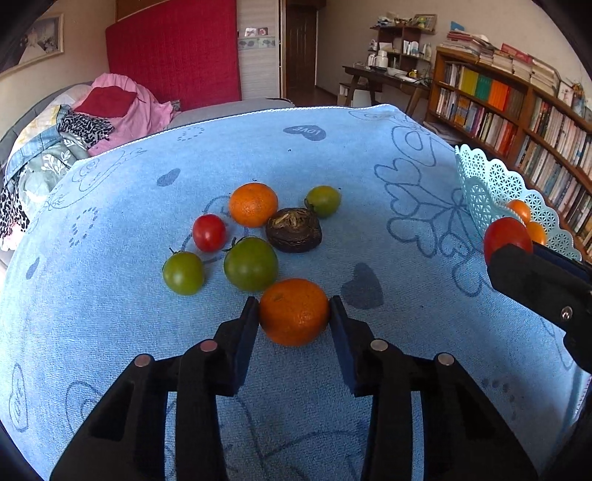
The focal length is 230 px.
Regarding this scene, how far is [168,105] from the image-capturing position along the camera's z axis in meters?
1.51

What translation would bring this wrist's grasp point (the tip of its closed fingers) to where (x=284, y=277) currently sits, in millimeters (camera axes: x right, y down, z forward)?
(-6, -12, 27)

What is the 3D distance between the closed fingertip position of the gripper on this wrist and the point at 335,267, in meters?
0.05

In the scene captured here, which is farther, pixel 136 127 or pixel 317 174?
pixel 136 127

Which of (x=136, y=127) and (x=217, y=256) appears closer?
(x=217, y=256)

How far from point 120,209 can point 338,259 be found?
0.792ft

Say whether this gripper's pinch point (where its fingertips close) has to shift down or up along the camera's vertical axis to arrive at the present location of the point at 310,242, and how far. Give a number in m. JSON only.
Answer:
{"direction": "up", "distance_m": 0.036}

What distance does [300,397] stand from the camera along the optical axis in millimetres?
105

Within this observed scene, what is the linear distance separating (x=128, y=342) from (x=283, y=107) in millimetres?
1903

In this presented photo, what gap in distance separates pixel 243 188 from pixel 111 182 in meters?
0.24

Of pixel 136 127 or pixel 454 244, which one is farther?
pixel 136 127

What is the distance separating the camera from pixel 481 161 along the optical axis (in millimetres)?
211

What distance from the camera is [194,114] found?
1584 millimetres

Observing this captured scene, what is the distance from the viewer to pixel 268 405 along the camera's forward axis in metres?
0.10

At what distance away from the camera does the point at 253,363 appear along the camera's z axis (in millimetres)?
118

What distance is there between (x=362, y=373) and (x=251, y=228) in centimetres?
14.6

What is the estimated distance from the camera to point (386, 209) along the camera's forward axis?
20.5 centimetres

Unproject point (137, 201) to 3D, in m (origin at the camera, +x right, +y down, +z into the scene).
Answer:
(-0.178, -0.050, 0.214)

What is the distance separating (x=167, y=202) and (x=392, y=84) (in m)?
1.84

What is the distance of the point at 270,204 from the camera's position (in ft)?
0.57

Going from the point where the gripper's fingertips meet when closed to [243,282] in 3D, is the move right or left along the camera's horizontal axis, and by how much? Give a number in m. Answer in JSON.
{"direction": "left", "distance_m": 0.030}

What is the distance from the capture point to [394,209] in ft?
0.67

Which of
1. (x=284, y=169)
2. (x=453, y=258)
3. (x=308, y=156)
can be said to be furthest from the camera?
(x=308, y=156)

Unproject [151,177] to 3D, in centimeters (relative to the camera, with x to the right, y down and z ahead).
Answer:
(-18.5, -8.7, 24.5)

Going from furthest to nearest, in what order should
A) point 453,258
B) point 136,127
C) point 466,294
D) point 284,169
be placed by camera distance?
point 136,127
point 284,169
point 453,258
point 466,294

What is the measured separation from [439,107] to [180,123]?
6.577 feet

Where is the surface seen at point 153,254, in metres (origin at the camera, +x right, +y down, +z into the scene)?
(-0.119, 0.008, 0.167)
